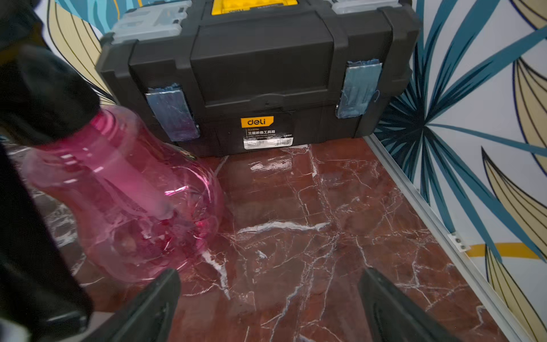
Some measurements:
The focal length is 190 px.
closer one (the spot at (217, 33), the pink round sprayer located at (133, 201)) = The pink round sprayer located at (133, 201)
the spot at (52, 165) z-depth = 13 cm
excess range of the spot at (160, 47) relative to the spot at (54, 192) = 8 cm
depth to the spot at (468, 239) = 28 cm
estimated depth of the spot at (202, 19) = 25 cm
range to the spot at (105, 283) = 25 cm
